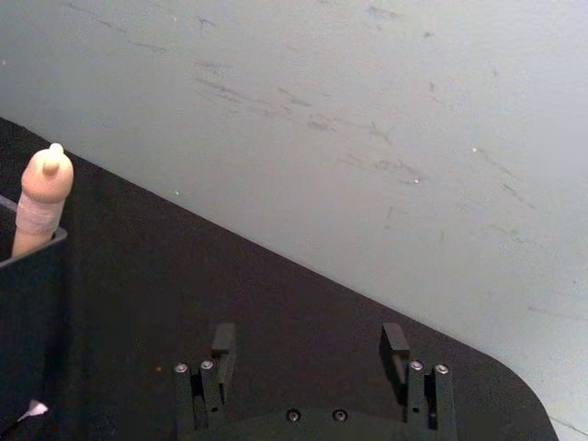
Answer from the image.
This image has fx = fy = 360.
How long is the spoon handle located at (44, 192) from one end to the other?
4.6 centimeters.
